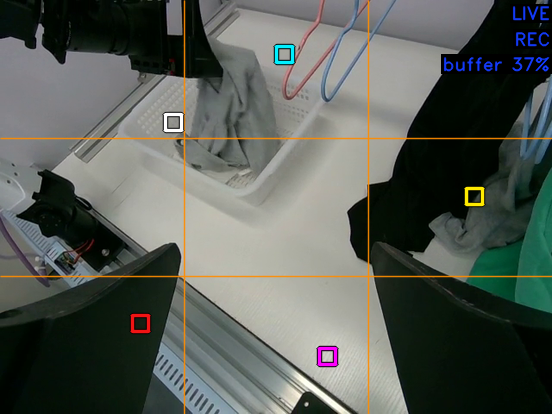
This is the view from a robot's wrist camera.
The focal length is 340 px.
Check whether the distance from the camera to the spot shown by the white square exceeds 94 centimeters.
no

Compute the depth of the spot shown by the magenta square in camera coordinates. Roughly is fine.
From the viewpoint of this photo, the spot shown by the magenta square is 46 centimeters away.

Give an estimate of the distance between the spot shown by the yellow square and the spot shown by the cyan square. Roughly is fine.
The segment joining the spot shown by the yellow square and the spot shown by the cyan square has a length of 58 centimeters.

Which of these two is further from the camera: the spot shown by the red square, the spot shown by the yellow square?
Out of the spot shown by the red square and the spot shown by the yellow square, the one further from the camera is the spot shown by the yellow square.

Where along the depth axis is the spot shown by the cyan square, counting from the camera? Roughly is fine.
Relative to the camera, the spot shown by the cyan square sits at a depth of 83 centimeters.

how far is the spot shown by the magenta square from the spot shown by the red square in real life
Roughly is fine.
The spot shown by the magenta square lies at a distance from the spot shown by the red square of about 41 centimeters.

